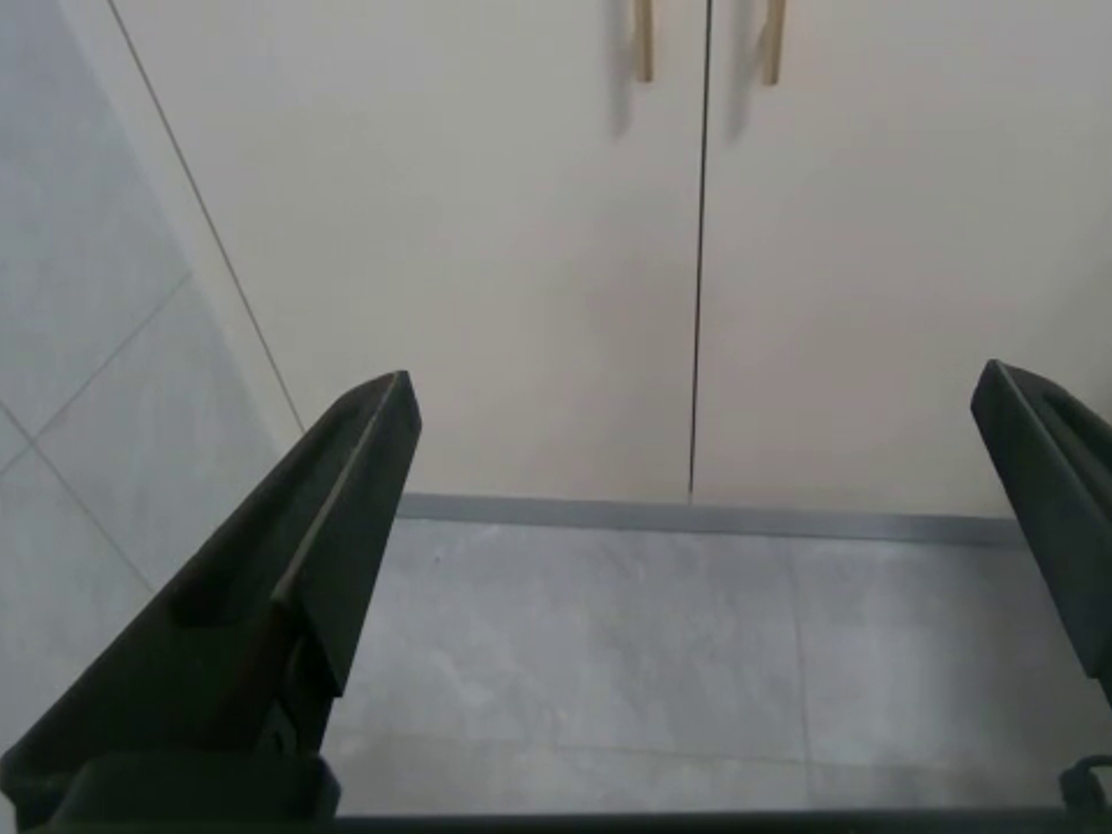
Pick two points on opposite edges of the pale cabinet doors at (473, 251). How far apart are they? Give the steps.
Actual size ≈ 38.2 cm
Opposite edges: (228, 251), (696, 251)
Size in the image = 696 − 228 = 468 px
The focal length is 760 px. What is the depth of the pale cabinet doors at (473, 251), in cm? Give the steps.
Distance = focal length × actual size ÷ size in the image = 760 × 38.2 ÷ 468 = 62.0 cm
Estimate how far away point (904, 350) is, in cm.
64.3
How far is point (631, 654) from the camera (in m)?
0.800
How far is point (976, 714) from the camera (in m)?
0.741
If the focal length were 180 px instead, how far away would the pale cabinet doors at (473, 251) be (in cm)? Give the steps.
Distance = focal length × actual size ÷ size in the image = 180 × 38.2 ÷ 468 = 14.7 cm
